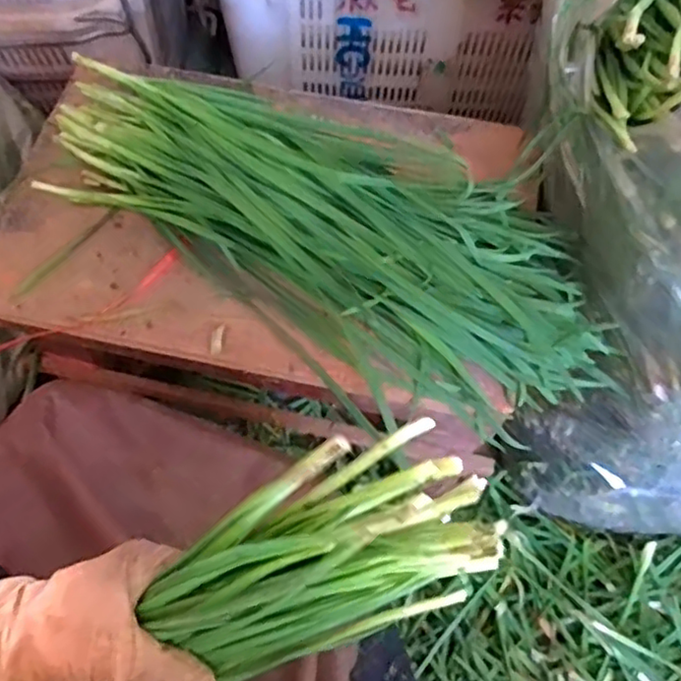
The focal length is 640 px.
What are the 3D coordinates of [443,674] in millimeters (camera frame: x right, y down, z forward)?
(113, 367, 703)

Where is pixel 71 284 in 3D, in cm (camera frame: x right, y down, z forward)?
(-23.9, -4.9, 56.9)

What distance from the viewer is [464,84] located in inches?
36.93

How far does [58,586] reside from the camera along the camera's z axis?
29.8 cm

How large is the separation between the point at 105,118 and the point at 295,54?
1.389 ft

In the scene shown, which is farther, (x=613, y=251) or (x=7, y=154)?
(x=7, y=154)

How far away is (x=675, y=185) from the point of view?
39.6 centimetres

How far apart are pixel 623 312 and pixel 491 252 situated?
0.116m

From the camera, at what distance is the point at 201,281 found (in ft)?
1.867

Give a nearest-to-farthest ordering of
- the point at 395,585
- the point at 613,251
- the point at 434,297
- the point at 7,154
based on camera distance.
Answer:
the point at 395,585, the point at 613,251, the point at 434,297, the point at 7,154

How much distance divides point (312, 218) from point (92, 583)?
12.60 inches

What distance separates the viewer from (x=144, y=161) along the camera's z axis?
541mm

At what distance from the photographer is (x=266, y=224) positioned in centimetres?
53.3

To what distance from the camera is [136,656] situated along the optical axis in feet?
0.946

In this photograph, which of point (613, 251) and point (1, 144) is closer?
point (613, 251)

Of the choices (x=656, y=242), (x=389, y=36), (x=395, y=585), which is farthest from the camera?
(x=389, y=36)

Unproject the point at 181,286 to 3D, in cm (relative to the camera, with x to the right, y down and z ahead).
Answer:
(-14.1, -4.8, 56.8)

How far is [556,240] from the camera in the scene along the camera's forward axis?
547mm

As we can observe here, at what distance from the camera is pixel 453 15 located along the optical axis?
83.7 cm

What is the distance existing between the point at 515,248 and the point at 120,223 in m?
0.360

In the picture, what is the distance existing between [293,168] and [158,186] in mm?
120

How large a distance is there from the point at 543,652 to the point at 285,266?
0.507 m

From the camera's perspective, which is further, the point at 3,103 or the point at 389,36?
the point at 389,36
